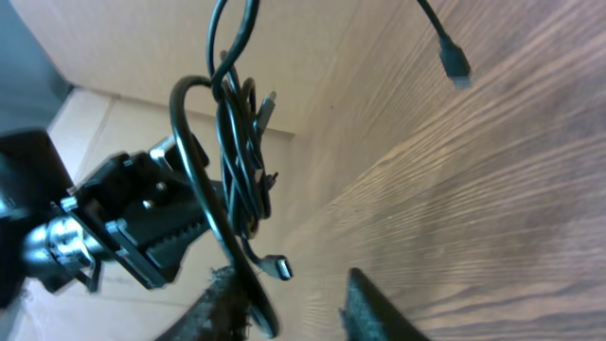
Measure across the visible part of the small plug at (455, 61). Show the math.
True size ≈ 2.3 cm
Edge pixels: (444, 66), (466, 58)
Size in the image = √((466 − 444)² + (66 − 58)²) = 23 px
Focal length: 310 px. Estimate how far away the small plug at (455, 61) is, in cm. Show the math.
Depth = focal length × true size / size in the image = 310 × 2.3 / 23 = 31.0 cm
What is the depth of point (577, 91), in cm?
17.9
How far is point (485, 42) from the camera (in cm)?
25.6
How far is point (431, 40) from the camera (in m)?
0.337
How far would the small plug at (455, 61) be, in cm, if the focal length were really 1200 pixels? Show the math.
Depth = focal length × true size / size in the image = 1200 × 2.3 / 23 = 120.0 cm
